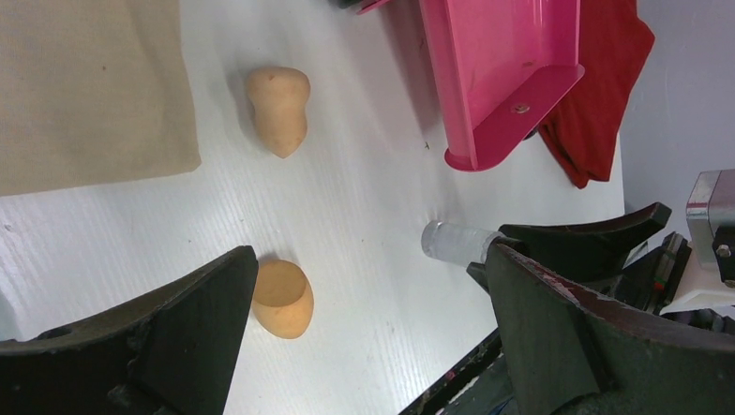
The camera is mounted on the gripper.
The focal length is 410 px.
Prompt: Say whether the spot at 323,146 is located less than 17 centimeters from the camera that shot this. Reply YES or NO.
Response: NO

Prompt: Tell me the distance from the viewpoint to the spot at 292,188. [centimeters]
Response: About 28.6 centimeters from the camera.

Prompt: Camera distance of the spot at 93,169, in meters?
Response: Estimated at 0.207 meters.

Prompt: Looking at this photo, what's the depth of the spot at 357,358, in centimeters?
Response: Depth: 33.7 centimeters.

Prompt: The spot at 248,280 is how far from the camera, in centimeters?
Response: Somewhere near 14.1 centimeters.

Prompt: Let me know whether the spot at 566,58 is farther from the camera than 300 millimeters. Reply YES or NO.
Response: YES

